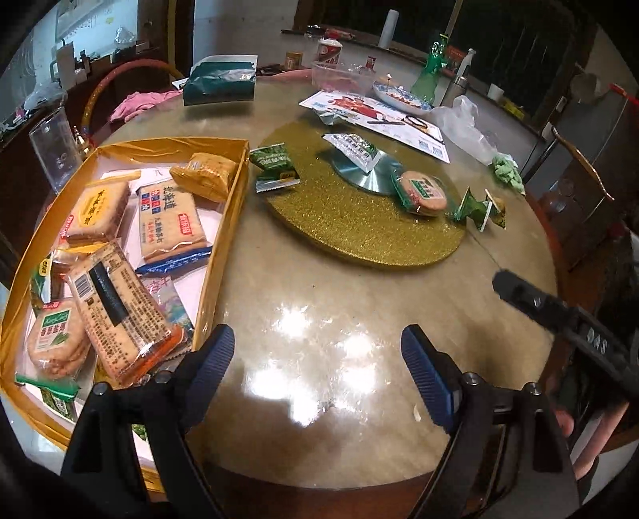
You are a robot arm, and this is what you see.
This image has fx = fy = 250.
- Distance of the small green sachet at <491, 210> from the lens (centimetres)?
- 31.2 cm
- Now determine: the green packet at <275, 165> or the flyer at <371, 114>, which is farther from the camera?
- the flyer
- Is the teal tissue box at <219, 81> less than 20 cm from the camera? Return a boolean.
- false
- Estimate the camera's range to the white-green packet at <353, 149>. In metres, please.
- 0.312 m
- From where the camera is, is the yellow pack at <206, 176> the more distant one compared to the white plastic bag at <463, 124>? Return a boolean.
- false
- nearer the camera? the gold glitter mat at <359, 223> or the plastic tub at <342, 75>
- the gold glitter mat
